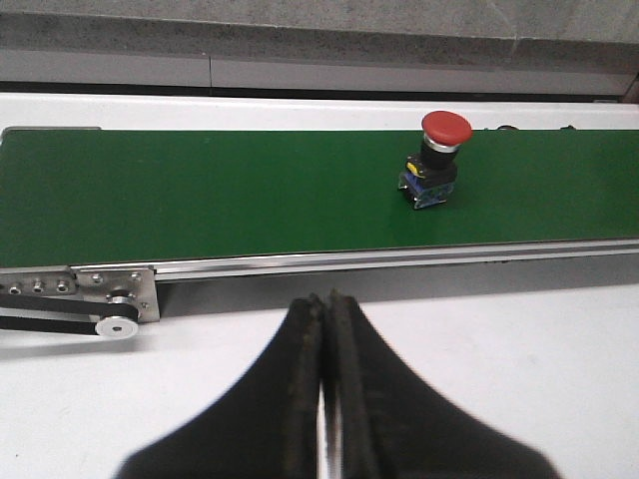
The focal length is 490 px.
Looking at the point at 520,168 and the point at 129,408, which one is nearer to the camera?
the point at 129,408

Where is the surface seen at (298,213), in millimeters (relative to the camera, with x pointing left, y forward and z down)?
(18, 390, -4)

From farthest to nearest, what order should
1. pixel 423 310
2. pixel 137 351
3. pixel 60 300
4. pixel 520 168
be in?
pixel 520 168 → pixel 423 310 → pixel 137 351 → pixel 60 300

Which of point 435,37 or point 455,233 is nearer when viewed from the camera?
point 455,233

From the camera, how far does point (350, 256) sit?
1.214 feet

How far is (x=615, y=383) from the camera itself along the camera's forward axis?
1.289 ft

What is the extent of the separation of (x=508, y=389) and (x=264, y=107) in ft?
1.33

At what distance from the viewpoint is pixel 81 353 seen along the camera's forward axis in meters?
0.36

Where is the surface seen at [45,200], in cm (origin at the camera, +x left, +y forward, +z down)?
(20.5, 36.9, -1.3)

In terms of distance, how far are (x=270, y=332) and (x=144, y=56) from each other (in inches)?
14.03

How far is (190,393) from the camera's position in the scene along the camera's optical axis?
1.149ft

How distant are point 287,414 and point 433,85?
0.63 meters

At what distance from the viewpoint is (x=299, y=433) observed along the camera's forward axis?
6.6 cm

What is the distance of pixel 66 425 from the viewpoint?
326mm

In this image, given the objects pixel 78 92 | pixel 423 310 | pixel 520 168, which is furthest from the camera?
pixel 78 92

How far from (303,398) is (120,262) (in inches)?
11.58

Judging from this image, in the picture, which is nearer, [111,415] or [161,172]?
[111,415]

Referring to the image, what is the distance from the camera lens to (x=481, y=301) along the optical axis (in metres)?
0.44

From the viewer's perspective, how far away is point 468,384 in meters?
0.38

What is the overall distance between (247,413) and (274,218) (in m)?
0.32

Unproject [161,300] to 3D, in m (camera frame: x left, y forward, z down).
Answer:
(0.129, 0.400, 0.068)

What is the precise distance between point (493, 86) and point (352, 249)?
40.8 centimetres

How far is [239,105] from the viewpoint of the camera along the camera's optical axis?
0.59 meters
